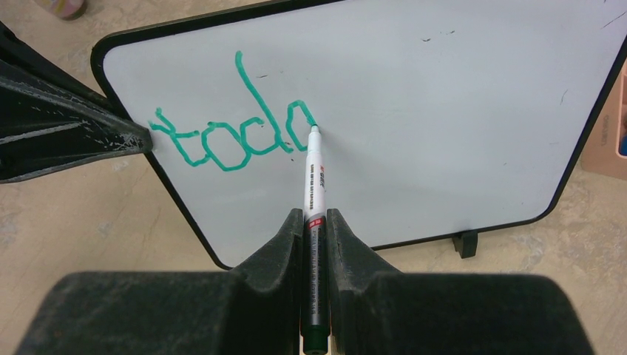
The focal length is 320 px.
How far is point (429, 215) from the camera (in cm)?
26.3
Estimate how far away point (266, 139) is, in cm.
20.5
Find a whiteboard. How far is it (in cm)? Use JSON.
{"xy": [445, 88], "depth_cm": 19.1}
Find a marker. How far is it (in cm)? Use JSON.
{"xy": [314, 307], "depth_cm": 9.9}
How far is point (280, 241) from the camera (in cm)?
10.2
